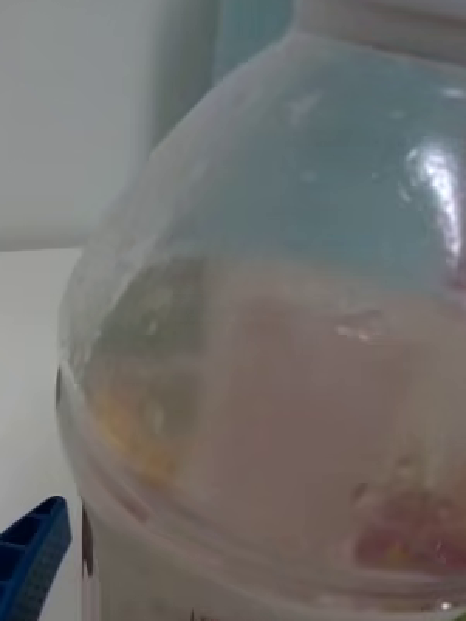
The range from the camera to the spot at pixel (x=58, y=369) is 28.2 centimeters.
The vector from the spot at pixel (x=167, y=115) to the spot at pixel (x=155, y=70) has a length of 2.6 centimeters.
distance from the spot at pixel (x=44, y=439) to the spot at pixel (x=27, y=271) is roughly 13.5 centimeters
